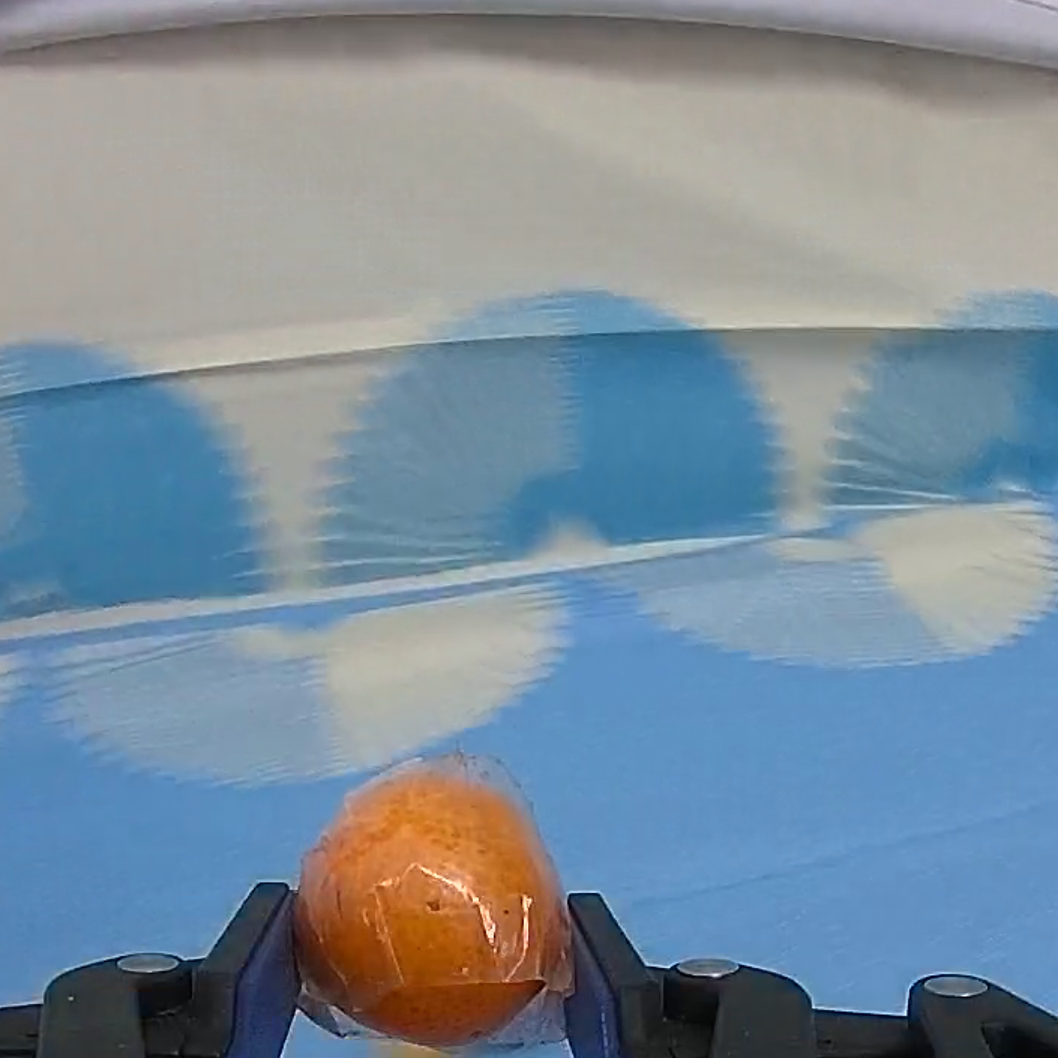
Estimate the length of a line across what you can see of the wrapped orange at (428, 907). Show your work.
Actual span ~ 3.5 cm
Edges: (405, 769), (452, 1050)
Span in pixels = sqrt((452 - 405)**2 + (1050 - 769)**2) = 285 px
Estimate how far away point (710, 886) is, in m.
0.40
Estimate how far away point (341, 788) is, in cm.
47.7
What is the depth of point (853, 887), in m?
0.38
